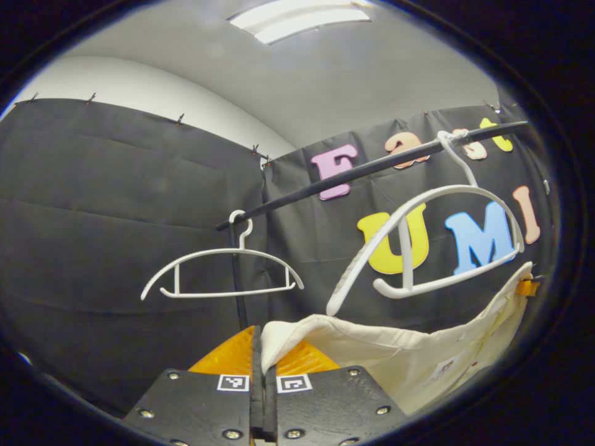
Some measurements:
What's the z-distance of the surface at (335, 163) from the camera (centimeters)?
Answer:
111.0 cm.
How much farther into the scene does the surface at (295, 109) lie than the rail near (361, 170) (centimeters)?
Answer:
196.3 cm.
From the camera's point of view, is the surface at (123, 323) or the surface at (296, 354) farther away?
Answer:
The surface at (123, 323).
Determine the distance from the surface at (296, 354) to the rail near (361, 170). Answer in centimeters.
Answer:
26.6 cm.
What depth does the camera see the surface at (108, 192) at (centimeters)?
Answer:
49.7 cm.
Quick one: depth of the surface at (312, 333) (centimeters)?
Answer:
12.1 cm.
